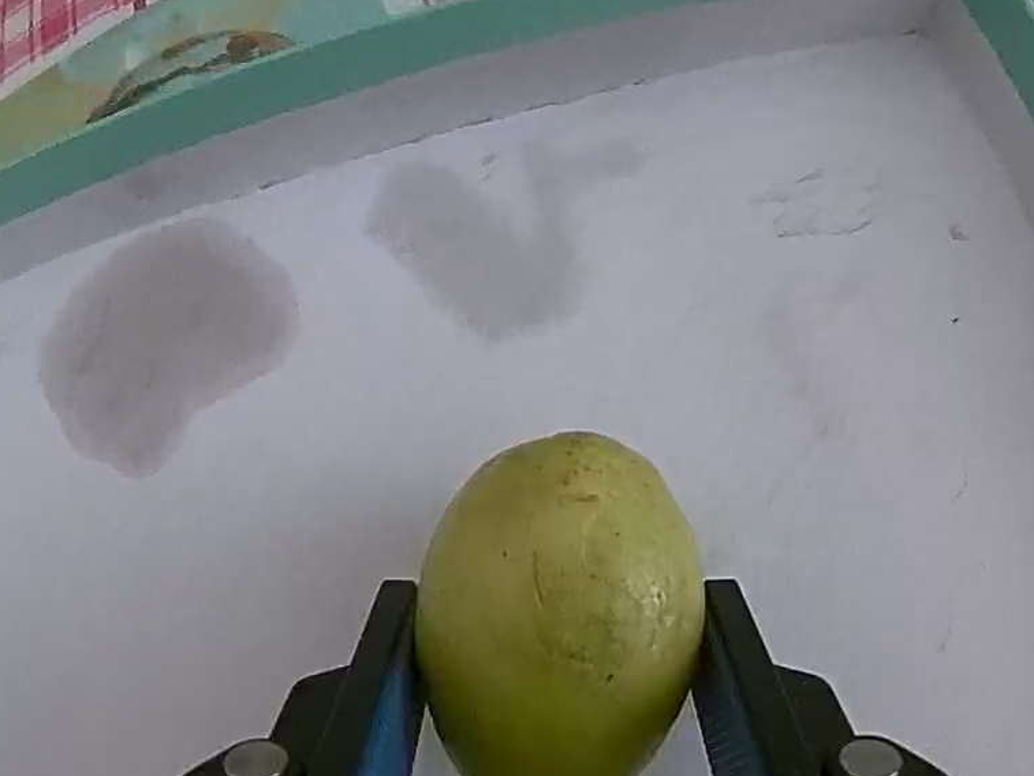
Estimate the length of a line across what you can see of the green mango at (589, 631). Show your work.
Physical size ≈ 3.6 cm
Edges: (415, 631), (701, 631)
Apparent size = 701 - 415 = 286 px
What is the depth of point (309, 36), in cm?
16.9
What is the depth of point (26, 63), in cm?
17.7
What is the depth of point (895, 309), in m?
0.139
